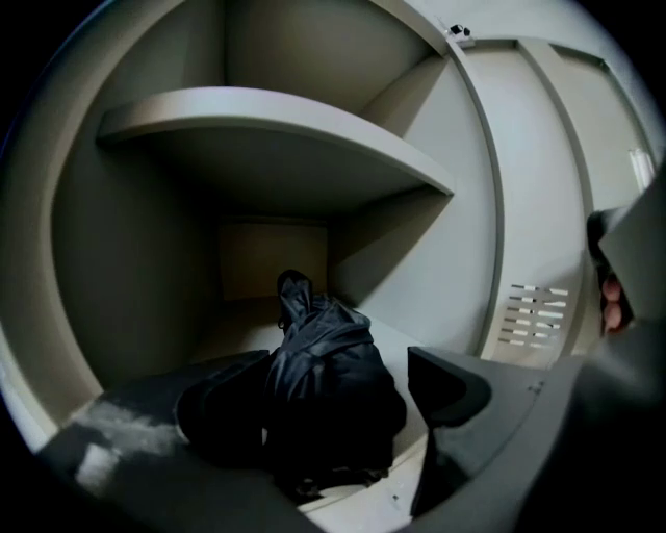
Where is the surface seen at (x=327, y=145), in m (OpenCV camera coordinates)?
(-0.006, -0.093, 0.101)

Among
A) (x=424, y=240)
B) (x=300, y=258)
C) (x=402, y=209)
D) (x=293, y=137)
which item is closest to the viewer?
(x=293, y=137)

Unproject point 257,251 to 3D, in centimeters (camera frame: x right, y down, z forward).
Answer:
(-18.7, -4.1, 35.2)

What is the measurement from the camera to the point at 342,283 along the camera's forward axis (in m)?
0.367

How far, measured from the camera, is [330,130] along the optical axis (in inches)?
3.24

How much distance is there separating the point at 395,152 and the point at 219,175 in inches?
6.89

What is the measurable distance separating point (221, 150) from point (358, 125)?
0.108 metres

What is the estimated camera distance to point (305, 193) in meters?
0.208

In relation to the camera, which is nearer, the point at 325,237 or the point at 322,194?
the point at 322,194

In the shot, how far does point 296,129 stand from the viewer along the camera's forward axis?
7.8 cm

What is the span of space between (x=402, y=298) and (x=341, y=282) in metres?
0.176

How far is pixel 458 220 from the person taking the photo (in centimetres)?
14.0

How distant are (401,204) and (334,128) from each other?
0.158 metres

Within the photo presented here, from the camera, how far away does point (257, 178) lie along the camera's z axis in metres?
0.152

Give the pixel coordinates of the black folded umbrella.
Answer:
(327, 391)

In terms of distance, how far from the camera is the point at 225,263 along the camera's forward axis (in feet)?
1.056

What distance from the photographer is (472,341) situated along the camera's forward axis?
124 millimetres

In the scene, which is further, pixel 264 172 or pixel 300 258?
pixel 300 258
